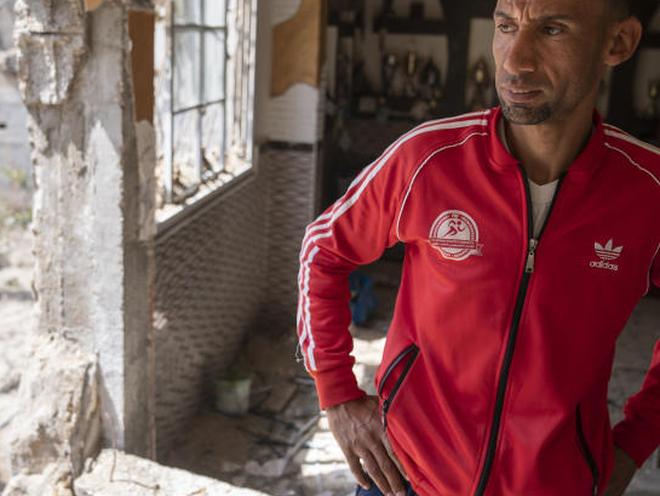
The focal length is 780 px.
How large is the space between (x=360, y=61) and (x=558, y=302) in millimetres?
7451

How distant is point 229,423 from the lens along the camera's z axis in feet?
16.8

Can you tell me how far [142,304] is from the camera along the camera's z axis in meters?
3.65

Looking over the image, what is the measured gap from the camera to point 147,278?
371 centimetres

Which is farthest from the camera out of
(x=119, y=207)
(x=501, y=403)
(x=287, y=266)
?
(x=287, y=266)

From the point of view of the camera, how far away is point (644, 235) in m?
1.63

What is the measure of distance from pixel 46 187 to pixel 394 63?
589cm

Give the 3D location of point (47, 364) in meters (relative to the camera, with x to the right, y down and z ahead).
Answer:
(-1.32, 0.54, 3.52)

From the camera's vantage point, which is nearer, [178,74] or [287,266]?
[178,74]

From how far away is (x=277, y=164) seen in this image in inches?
256

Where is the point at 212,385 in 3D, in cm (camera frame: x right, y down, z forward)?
(-81, 95, 532)

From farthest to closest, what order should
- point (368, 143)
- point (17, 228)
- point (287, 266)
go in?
1. point (17, 228)
2. point (368, 143)
3. point (287, 266)

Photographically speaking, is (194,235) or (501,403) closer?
(501,403)

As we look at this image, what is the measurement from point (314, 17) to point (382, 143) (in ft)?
9.03

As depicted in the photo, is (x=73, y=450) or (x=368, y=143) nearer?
(x=73, y=450)

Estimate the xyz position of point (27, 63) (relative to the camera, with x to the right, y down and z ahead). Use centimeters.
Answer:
(-131, -80, 324)

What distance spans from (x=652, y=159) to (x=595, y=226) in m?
0.21

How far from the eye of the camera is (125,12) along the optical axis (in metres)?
3.19

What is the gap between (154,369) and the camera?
3974 mm

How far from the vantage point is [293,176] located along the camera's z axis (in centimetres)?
655

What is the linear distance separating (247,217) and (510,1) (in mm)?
4521

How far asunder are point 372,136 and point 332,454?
15.5ft

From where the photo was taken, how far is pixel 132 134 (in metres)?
3.36
